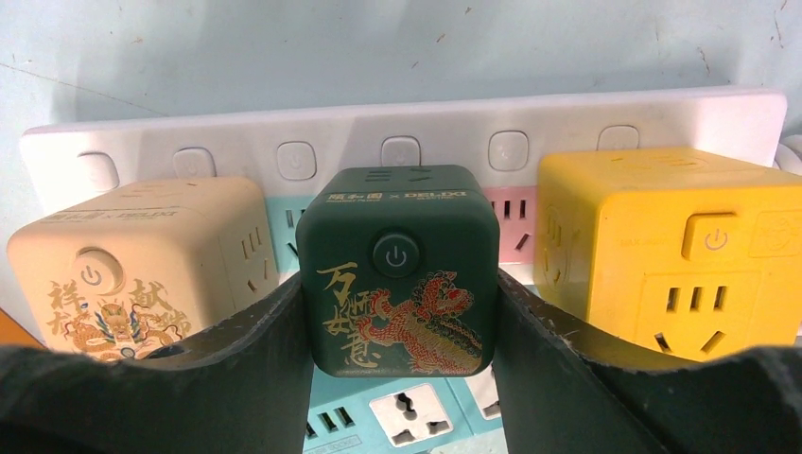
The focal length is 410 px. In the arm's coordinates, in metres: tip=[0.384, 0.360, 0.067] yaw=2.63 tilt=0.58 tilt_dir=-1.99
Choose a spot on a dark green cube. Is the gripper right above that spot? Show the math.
Dark green cube: at (397, 269)
Where the gripper would land: (402, 275)
Offset right in the image ≈ 0.001 m
Offset up in the image ≈ 0.017 m
Image right, in the arm's axes = (cos(yaw), sin(yaw)) = (cos(2.63), sin(2.63)) = (-0.872, 0.490)
Image up, in the arm's axes = (-sin(yaw), cos(yaw)) = (-0.490, -0.872)
Move = offset right × image right + offset up × image up = 0.001 × (-0.872, 0.490) + 0.017 × (-0.490, -0.872) = (-0.009, -0.014) m
Target = tip + move = (0.384, 0.360) + (-0.009, -0.014) = (0.375, 0.346) m
Distance to move = √((-0.009)² + (-0.014)²) = 0.017 m
Lined up (within 0.02 m)? 0.017 < 0.02, so yes
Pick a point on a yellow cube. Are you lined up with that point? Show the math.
Yellow cube: at (662, 256)
Where the gripper would land: (402, 275)
Offset right in the image ≈ 0.070 m
Offset up in the image ≈ 0.022 m
Image right, in the arm's axes = (cos(yaw), sin(yaw)) = (cos(2.63), sin(2.63)) = (-0.872, 0.490)
Image up, in the arm's axes = (-sin(yaw), cos(yaw)) = (-0.490, -0.872)
Move = offset right × image right + offset up × image up = 0.070 × (-0.872, 0.490) + 0.022 × (-0.490, -0.872) = (-0.072, 0.015) m
Target = tip + move = (0.384, 0.360) + (-0.072, 0.015) = (0.312, 0.375) m
Distance to move = √((-0.072)² + 0.015²) = 0.074 m
Lined up (within 0.02 m)? 0.074 ≥ 0.02, so no
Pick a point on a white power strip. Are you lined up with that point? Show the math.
White power strip: at (397, 143)
Where the gripper would land: (402, 275)
Offset right in the image ≈ -0.004 m
Offset up in the image ≈ 0.045 m
Image right, in the arm's axes = (cos(yaw), sin(yaw)) = (cos(2.63), sin(2.63)) = (-0.872, 0.490)
Image up, in the arm's axes = (-sin(yaw), cos(yaw)) = (-0.490, -0.872)
Move = offset right × image right + offset up × image up = -0.004 × (-0.872, 0.490) + 0.045 × (-0.490, -0.872) = (-0.019, -0.041) m
Target = tip + move = (0.384, 0.360) + (-0.019, -0.041) = (0.365, 0.319) m
Distance to move = √((-0.019)² + (-0.041)²) = 0.045 m
Lined up (within 0.02 m)? 0.045 ≥ 0.02, so no
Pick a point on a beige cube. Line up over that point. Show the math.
Beige cube: at (132, 274)
Where the gripper would land: (402, 275)
Offset right in the image ≈ -0.074 m
Offset up in the image ≈ 0.015 m
Image right, in the arm's axes = (cos(yaw), sin(yaw)) = (cos(2.63), sin(2.63)) = (-0.872, 0.490)
Image up, in the arm's axes = (-sin(yaw), cos(yaw)) = (-0.490, -0.872)
Move = offset right × image right + offset up × image up = -0.074 × (-0.872, 0.490) + 0.015 × (-0.490, -0.872) = (0.057, -0.049) m
Target = tip + move = (0.384, 0.360) + (0.057, -0.049) = (0.441, 0.311) m
Distance to move = √(0.057² + (-0.049)²) = 0.075 m
Already lined up (within 0.02 m)? 0.075 ≥ 0.02, so no
